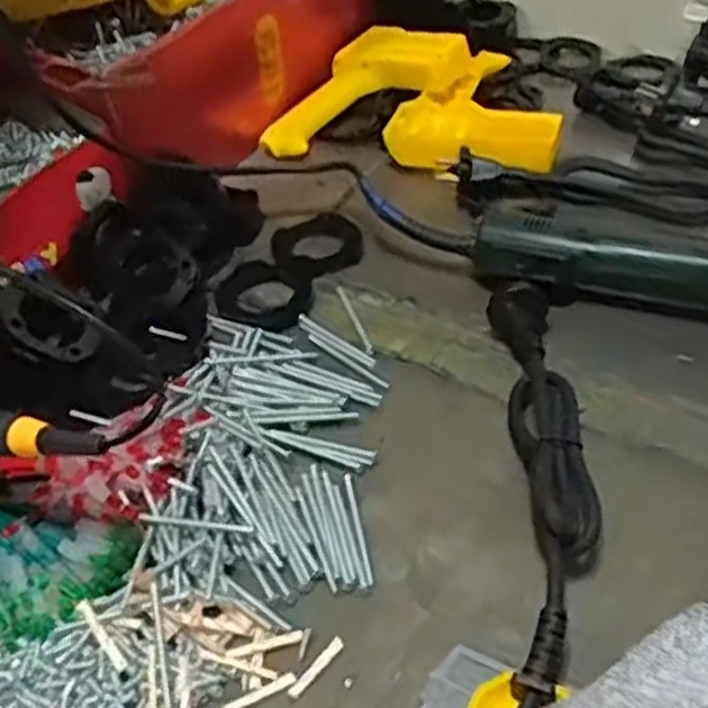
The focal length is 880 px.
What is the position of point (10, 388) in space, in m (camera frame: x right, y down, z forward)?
(-0.188, 0.019, 0.487)

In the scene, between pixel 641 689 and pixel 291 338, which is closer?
pixel 641 689

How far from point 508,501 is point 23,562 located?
0.23 m

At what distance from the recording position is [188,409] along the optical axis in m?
0.46

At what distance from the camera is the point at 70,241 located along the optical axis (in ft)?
1.78

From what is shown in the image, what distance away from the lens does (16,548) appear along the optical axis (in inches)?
15.65

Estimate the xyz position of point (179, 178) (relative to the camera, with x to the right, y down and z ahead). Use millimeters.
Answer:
(-110, -110, 562)

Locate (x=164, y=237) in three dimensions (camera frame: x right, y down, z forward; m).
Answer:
(-0.116, -0.071, 0.544)

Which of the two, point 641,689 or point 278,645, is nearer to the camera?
point 641,689

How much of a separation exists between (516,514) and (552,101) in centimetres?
38.9

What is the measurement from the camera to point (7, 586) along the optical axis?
0.39m

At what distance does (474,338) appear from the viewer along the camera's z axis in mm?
509

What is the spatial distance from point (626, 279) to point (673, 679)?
26.7cm

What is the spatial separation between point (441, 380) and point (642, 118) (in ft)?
0.93

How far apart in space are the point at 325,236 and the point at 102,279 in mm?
144

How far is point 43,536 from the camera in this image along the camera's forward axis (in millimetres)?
409

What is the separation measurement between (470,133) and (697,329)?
0.721 ft

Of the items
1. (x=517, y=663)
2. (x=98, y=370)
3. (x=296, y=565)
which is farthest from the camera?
(x=98, y=370)

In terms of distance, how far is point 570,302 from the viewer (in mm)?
514

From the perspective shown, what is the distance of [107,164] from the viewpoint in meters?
0.56

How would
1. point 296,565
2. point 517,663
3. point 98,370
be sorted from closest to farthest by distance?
point 517,663 < point 296,565 < point 98,370

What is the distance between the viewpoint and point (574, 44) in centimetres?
73.4

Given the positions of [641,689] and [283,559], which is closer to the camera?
[641,689]
